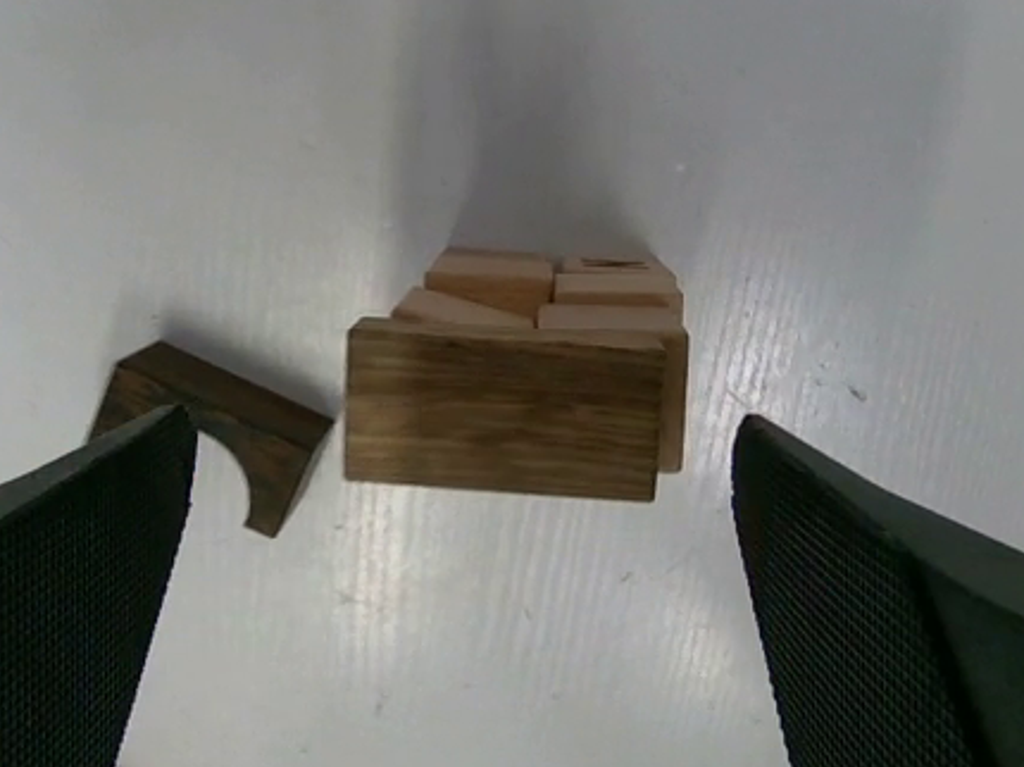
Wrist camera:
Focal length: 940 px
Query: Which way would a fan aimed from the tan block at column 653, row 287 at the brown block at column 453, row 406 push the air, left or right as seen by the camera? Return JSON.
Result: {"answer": "left"}
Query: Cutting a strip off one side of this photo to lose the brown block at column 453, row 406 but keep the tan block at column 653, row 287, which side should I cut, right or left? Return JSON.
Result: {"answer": "left"}
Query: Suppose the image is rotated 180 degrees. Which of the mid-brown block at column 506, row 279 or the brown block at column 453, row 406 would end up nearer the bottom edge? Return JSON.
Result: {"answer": "the mid-brown block"}
